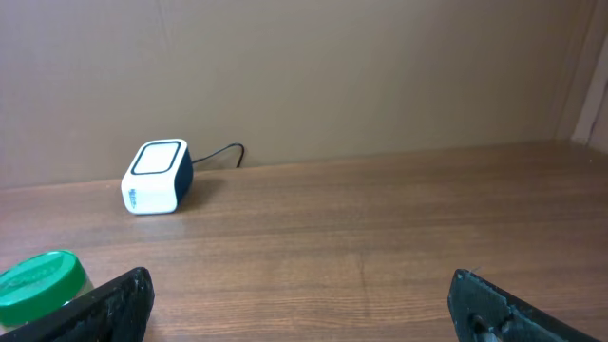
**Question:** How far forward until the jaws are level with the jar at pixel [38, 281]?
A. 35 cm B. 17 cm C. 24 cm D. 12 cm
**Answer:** D

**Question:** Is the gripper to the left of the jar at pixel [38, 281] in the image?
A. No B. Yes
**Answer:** A

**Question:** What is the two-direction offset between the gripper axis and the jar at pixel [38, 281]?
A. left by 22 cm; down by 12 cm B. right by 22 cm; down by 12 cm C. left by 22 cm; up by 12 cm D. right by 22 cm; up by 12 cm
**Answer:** A

